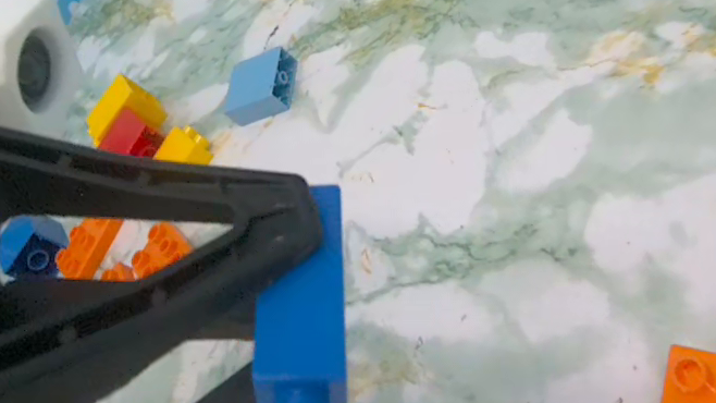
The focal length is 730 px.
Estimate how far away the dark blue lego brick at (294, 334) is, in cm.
13.0
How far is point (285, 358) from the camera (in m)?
0.128
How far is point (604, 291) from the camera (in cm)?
24.3
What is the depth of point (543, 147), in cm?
28.4
